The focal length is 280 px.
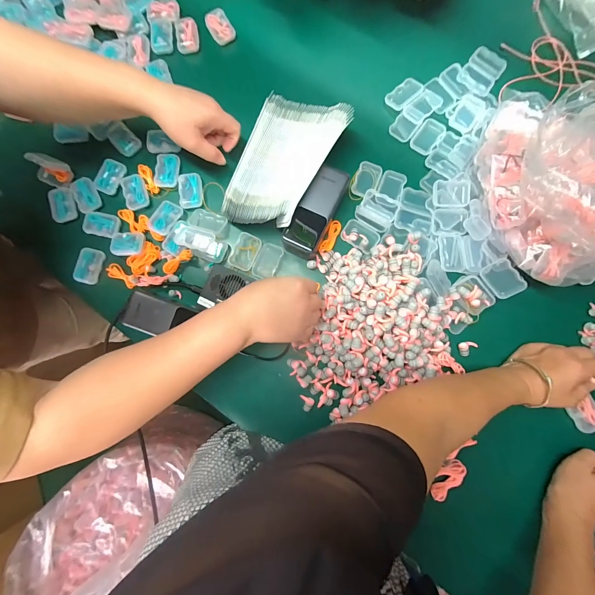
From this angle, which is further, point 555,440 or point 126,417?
point 555,440

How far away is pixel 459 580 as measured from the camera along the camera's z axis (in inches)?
15.54

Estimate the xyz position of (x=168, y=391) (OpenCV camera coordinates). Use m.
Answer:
(-0.131, 0.095, 0.285)

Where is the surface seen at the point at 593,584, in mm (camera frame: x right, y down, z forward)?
(321, 310, 305)

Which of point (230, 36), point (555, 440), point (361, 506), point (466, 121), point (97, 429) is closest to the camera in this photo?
point (361, 506)

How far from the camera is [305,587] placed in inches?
3.62

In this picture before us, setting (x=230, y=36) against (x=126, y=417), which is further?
(x=230, y=36)

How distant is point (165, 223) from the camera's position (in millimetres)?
443

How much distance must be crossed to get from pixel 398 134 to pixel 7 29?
19.59 inches

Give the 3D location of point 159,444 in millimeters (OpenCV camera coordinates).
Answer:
(-383, 406, 781)

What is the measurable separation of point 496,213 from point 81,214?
0.632m

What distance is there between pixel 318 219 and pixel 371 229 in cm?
9.3

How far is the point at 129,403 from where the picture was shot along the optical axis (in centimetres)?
26.9

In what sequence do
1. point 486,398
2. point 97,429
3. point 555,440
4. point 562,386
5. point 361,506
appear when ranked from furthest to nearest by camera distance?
1. point 555,440
2. point 562,386
3. point 486,398
4. point 97,429
5. point 361,506

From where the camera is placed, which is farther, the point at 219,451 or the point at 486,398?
the point at 219,451

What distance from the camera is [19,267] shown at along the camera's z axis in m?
0.538

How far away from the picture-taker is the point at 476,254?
1.347 feet

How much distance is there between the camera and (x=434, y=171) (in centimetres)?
44.0

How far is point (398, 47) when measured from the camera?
1.649 ft

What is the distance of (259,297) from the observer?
317mm

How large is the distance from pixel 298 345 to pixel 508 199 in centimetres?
34.2

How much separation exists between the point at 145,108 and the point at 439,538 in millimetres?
732

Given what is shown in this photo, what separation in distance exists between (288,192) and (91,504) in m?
0.951
